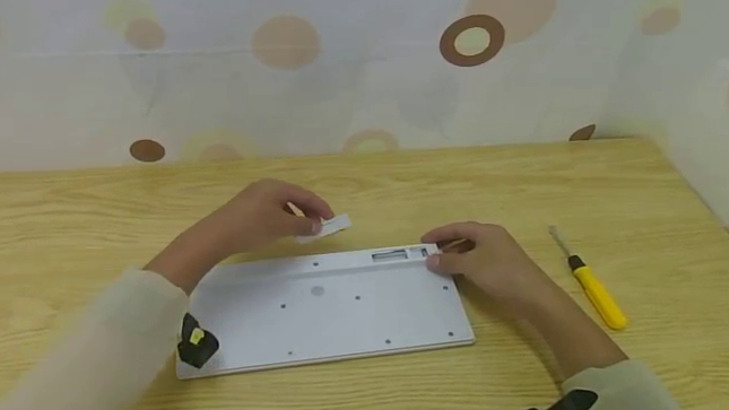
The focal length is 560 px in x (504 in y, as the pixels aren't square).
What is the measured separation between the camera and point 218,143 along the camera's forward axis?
69.7 centimetres

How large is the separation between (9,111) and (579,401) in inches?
25.82

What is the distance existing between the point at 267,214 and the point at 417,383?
0.717ft

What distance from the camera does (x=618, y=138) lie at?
31.11 inches

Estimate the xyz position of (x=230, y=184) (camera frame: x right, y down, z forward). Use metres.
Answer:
(-0.174, -0.031, 0.711)

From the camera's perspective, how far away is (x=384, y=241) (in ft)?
2.131

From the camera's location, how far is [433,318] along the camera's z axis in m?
0.572

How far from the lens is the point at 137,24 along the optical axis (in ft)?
1.807

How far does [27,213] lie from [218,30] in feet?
1.126

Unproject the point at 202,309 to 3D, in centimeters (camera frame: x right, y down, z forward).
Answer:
(-16.1, 11.3, 56.0)

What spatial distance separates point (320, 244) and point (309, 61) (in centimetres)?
22.9

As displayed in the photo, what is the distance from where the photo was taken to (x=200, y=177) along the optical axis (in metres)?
0.709

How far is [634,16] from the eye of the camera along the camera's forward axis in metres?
0.641

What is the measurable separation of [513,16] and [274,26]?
26.5 cm

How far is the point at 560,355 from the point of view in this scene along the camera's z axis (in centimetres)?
51.5

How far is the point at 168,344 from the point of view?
0.438 meters

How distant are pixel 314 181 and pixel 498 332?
292 mm

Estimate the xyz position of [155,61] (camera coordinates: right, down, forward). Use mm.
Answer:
(-231, -177, 590)
